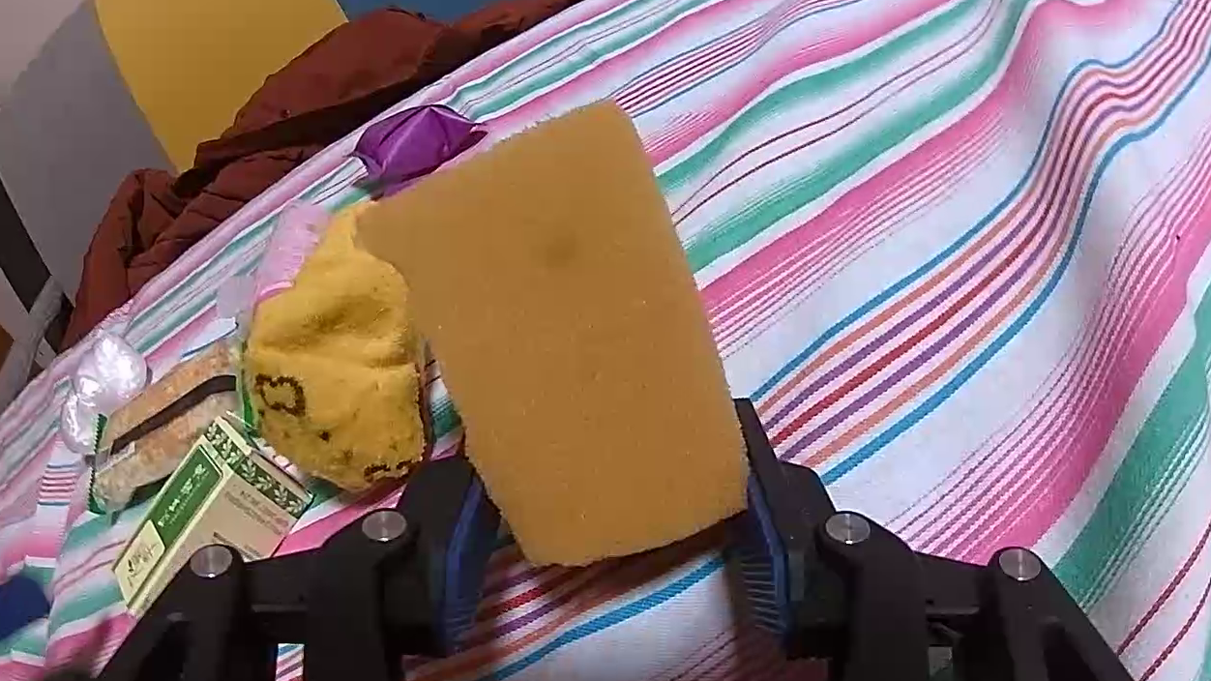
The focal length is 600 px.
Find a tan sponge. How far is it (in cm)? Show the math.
Position in the image: (544, 266)
Edges: (454, 403), (698, 292)
Apparent size = sqrt((698 - 454)^2 + (403 - 292)^2) = 268 px
Physical size ≈ 4.1 cm
Distance = focal length * physical size / apparent size = 600 * 4.1 / 268 = 9.2 cm
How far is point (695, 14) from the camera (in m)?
0.31
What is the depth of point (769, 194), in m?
0.18
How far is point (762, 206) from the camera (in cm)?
18.1
